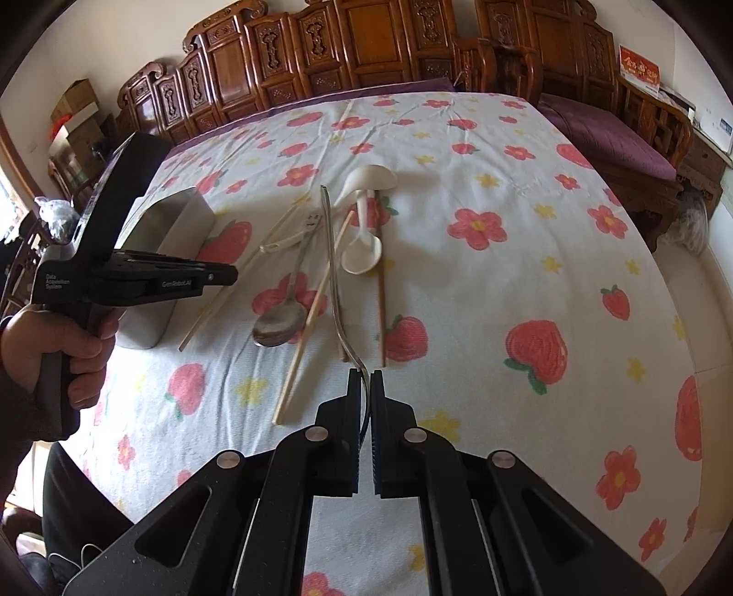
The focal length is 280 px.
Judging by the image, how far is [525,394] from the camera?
6.07 inches

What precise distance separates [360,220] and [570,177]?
27.9cm

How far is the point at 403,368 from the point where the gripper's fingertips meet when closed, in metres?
0.057

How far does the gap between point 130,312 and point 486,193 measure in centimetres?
37.2

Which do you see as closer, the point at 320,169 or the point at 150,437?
the point at 150,437

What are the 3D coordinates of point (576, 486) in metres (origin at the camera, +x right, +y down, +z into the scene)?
(0.133, 0.111, 0.113)

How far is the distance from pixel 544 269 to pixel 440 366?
12.4 centimetres

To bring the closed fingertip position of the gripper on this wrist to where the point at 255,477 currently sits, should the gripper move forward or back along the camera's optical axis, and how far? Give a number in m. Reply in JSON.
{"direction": "back", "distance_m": 0.062}

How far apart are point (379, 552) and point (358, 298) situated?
0.180 meters

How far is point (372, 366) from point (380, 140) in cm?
33.2

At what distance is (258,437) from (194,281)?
0.112m

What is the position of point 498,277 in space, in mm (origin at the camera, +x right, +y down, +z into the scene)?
(105, -25, 204)

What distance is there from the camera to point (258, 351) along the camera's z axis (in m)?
0.208

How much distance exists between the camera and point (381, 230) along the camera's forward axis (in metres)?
0.252

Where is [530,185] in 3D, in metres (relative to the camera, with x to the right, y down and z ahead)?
(0.187, -0.140, 0.258)

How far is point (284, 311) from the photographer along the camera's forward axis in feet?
0.700

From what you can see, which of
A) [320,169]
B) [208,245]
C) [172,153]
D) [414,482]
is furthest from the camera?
[172,153]

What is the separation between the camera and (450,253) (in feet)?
0.735

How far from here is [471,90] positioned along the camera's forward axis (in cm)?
64.8

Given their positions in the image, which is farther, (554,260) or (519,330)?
(554,260)

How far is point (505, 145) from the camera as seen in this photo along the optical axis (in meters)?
0.311

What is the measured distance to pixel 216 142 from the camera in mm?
551

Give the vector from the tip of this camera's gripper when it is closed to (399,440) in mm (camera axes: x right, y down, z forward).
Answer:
(9, 3, -51)

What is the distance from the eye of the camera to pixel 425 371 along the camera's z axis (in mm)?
177

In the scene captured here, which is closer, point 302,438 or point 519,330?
point 302,438

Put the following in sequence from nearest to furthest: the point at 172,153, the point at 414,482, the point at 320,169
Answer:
the point at 414,482, the point at 320,169, the point at 172,153

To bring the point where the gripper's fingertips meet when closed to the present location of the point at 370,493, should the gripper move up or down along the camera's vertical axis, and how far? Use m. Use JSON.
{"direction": "down", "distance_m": 0.072}
